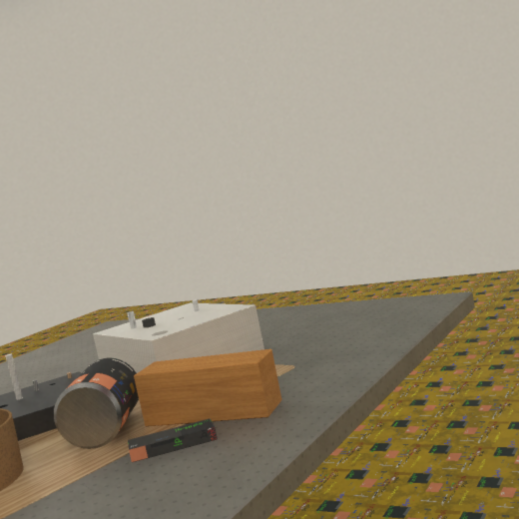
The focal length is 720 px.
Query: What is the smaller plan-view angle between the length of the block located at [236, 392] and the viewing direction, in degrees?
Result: 70
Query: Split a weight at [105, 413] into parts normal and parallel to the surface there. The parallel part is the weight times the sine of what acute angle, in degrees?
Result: 90
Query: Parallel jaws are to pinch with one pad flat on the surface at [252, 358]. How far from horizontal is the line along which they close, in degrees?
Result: 89
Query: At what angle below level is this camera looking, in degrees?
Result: 7
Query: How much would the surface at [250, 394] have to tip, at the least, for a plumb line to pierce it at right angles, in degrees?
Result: 90
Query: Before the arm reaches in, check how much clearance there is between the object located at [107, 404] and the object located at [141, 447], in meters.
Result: 0.032
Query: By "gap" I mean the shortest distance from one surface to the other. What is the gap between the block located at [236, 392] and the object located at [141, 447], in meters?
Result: 0.025
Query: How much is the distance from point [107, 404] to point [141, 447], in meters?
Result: 0.074
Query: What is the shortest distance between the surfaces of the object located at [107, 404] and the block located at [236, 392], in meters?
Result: 0.010
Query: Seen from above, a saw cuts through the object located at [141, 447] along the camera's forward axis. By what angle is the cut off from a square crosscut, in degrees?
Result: 13
